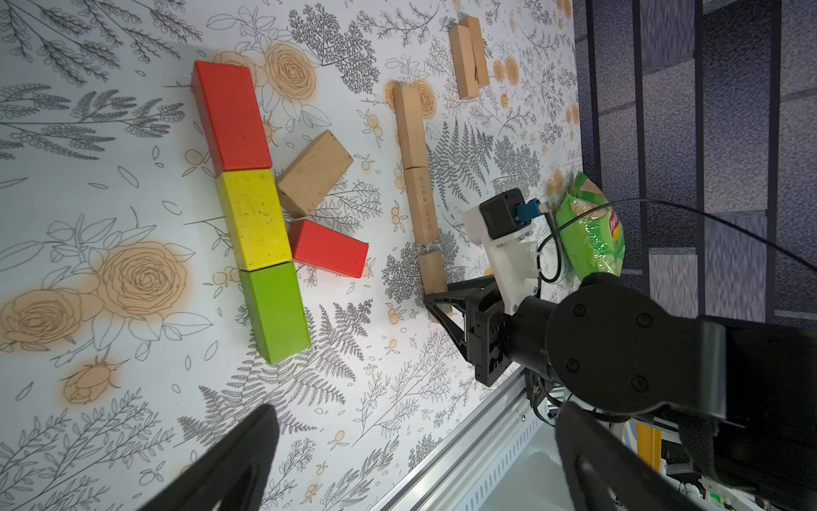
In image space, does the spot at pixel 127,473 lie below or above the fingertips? below
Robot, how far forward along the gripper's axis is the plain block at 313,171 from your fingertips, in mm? 151
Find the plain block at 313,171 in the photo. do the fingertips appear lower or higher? lower
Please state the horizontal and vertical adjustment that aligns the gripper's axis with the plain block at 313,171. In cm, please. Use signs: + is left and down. 7.3, -4.3
